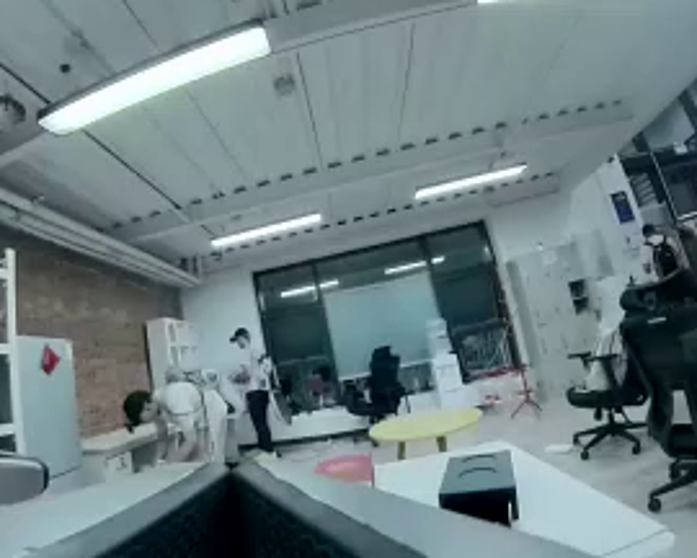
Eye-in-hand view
camera-to-box at column 481, row 486 distance: 0.76 m.
farther of pixel column 373, row 102 and pixel column 267, row 293: Pixel column 267, row 293.
pixel column 65, row 73 z distance from camera: 1.68 m.
range to pixel column 576, row 295: 5.20 m.
camera distance difference pixel column 9, row 122 vs pixel column 380, row 468: 0.60 m.
viewer distance to pixel column 349, row 78: 2.63 m.
Distance (the box at column 481, row 486, pixel column 380, row 468): 0.51 m.
